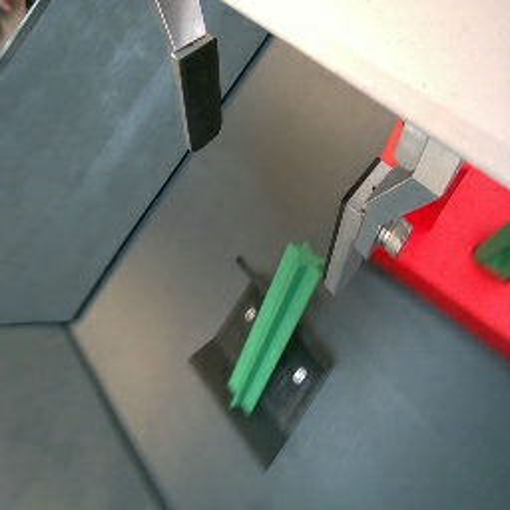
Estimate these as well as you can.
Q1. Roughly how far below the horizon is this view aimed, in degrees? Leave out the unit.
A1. 70

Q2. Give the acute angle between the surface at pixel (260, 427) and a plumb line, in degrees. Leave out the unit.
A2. 40

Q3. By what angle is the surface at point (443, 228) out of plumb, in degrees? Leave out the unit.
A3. 89

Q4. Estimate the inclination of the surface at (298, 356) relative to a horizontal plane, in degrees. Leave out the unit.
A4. 3

